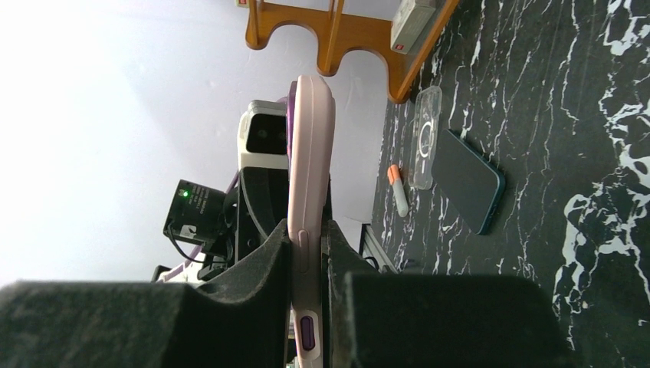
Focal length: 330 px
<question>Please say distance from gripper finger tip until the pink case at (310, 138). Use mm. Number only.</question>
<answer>53</answer>
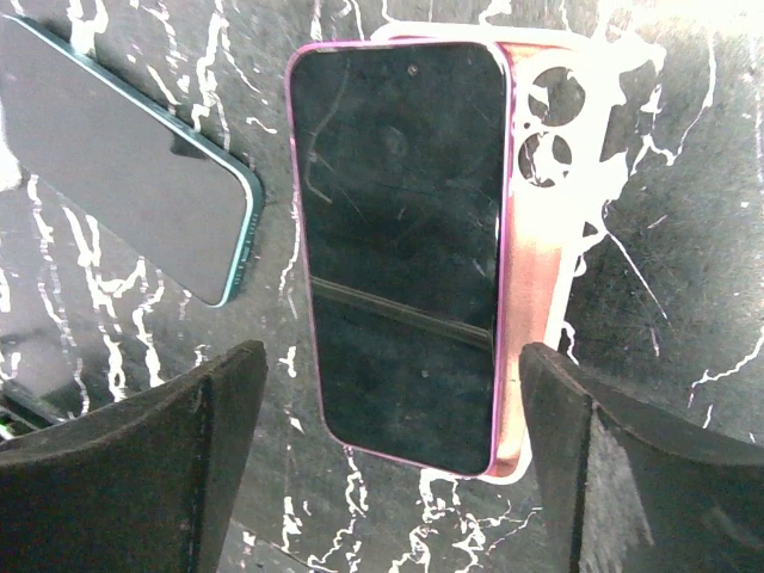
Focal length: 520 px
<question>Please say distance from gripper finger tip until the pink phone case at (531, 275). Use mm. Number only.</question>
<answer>54</answer>
